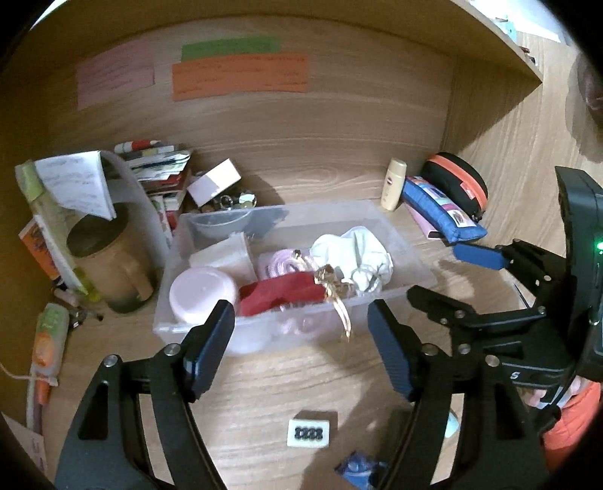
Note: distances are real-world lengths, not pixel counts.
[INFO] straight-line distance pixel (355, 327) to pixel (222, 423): 16.0 cm.
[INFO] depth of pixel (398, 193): 40.4 cm.
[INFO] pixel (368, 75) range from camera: 30.0 cm.
